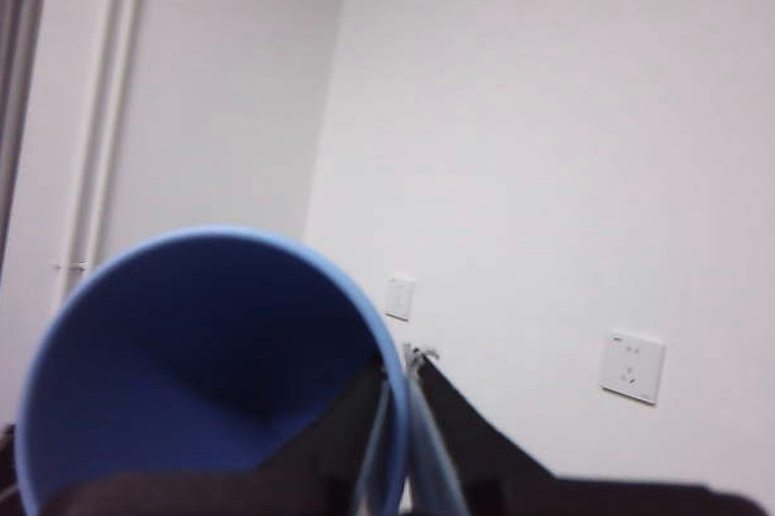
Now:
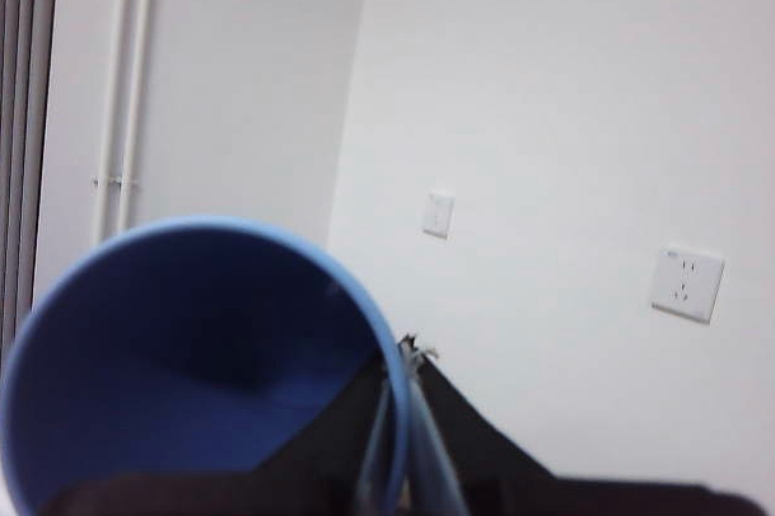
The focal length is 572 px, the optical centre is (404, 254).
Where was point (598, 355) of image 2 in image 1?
[554, 437]
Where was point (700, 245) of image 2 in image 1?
[642, 331]
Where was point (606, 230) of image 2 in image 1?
[557, 315]
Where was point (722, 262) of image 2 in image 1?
[663, 347]
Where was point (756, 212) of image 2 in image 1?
[689, 301]
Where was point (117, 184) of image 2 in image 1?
[80, 270]
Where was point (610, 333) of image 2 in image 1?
[564, 415]
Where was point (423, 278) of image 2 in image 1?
hidden
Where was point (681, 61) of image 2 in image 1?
[616, 164]
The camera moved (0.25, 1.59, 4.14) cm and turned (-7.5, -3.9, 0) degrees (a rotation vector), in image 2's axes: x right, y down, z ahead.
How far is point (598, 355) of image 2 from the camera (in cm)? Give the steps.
In image 1: (554, 437)
Lens distortion: small
Corrected for the turn = (554, 437) rotated by (7.5, 3.9, 0) degrees = (591, 360)
Disparity in x = 591 − 598 = -7 px, too small to triangulate
Depth ≈ 91.1 cm
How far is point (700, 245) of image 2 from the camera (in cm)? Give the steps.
In image 1: (642, 331)
Lens distortion: small
Corrected for the turn = (642, 331) rotated by (7.5, 3.9, 0) degrees = (687, 257)
Disparity in x = 687 − 700 = -13 px
Pixels from centre = 687 − 404 = 283 px
Depth = (focal length × move right − pixels from centre × move ahead) ÷ disparity = (572 × 0.25 − 283 × 4.14) ÷ (-13) = (143 − 1171.62) ÷ (-13) = -1028.62 ÷ (-13) = 79.1 cm
